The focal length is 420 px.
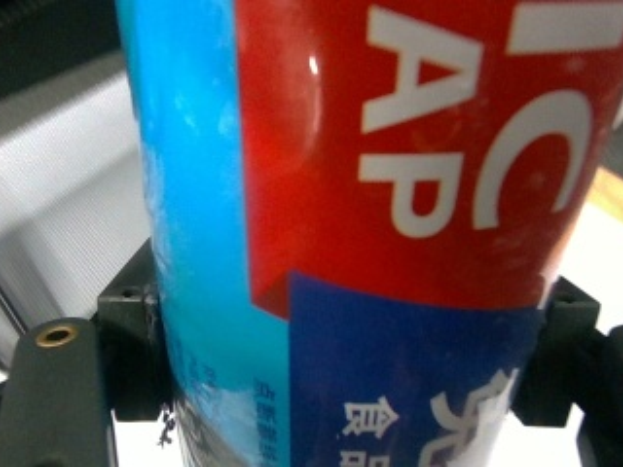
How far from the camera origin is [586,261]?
0.369 meters

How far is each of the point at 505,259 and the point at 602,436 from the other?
0.135 ft

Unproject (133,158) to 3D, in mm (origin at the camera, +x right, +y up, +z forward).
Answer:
(-176, 74, 405)

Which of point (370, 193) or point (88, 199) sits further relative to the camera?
point (88, 199)

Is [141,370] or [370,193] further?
[141,370]

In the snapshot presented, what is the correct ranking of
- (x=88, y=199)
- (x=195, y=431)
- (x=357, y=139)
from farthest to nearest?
1. (x=88, y=199)
2. (x=195, y=431)
3. (x=357, y=139)

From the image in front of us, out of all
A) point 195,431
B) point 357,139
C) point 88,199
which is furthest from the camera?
point 88,199

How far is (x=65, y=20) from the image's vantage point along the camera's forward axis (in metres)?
0.302

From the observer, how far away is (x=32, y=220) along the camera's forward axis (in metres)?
0.366

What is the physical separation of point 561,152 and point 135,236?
36.6cm

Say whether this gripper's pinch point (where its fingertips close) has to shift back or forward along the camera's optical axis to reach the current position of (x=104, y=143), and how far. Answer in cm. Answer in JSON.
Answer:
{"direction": "forward", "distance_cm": 30.0}

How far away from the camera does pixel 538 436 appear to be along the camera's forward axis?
30.0 centimetres

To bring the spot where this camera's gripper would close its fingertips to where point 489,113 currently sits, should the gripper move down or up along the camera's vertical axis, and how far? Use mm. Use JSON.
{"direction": "up", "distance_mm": 18}

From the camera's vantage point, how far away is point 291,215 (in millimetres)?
44

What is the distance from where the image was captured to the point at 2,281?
0.336 metres

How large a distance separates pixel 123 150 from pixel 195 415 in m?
0.398

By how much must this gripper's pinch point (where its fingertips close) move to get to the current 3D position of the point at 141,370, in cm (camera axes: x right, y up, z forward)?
(-3.1, -1.8, -4.0)

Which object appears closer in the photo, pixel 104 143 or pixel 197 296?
pixel 197 296

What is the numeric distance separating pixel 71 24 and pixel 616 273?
0.476m

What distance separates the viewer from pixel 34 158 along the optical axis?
400 mm

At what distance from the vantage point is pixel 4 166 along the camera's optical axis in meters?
0.395

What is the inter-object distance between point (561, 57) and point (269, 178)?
0.029 m

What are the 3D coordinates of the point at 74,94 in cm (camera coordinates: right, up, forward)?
(-26.1, 15.4, 44.6)

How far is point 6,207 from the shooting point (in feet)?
1.219

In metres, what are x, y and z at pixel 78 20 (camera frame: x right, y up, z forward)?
(-0.178, 0.164, 0.310)

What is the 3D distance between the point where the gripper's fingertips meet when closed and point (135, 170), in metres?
0.340

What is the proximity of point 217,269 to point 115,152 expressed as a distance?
411 millimetres
